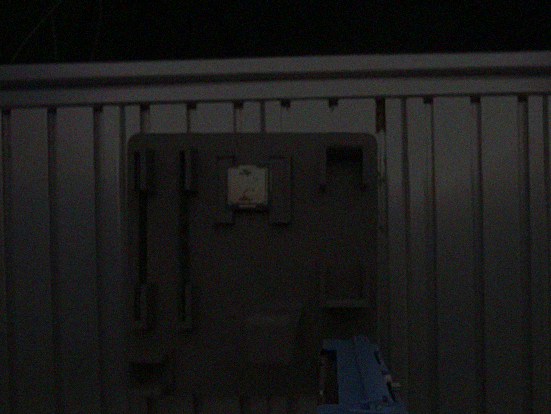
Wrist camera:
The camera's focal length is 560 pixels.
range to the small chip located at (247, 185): 17.9 inches
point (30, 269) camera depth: 19.2 inches
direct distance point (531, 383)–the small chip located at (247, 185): 11.3 inches
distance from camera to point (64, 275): 19.1 inches
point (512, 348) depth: 17.4 inches
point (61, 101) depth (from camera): 19.4 inches
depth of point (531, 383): 17.2 inches
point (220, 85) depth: 19.0 inches
